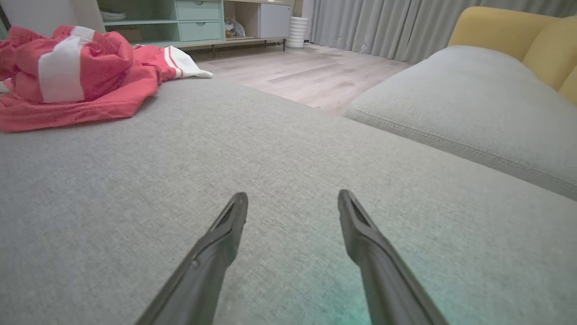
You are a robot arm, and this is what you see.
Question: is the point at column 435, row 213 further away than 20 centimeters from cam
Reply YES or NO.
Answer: NO

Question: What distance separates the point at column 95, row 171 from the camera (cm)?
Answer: approximately 16.7 centimeters

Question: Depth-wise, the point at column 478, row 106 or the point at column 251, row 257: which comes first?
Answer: the point at column 251, row 257

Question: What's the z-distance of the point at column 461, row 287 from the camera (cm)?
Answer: approximately 11.1 centimeters

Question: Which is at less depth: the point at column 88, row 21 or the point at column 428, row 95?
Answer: the point at column 428, row 95

